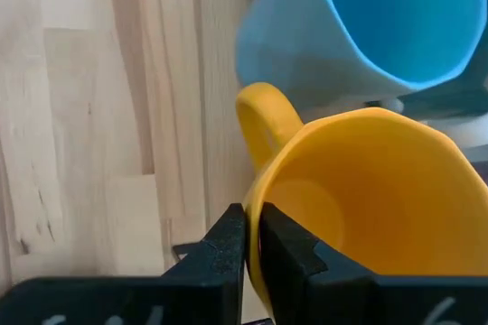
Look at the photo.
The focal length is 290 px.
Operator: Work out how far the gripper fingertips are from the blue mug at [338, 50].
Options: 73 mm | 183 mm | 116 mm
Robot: 73 mm
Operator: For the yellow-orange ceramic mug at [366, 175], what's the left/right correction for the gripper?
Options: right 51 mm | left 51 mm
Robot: right 51 mm
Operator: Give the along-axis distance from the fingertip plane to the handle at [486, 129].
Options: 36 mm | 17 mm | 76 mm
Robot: 36 mm
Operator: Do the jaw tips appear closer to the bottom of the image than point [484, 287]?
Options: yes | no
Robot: no
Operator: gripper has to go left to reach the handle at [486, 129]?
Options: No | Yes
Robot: No
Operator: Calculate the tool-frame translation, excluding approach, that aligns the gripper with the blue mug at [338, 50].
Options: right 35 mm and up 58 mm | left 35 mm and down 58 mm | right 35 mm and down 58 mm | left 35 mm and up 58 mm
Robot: right 35 mm and up 58 mm
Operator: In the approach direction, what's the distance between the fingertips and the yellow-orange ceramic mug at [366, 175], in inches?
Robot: 0.8 in.
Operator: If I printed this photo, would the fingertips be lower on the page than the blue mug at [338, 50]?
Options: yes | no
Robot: yes
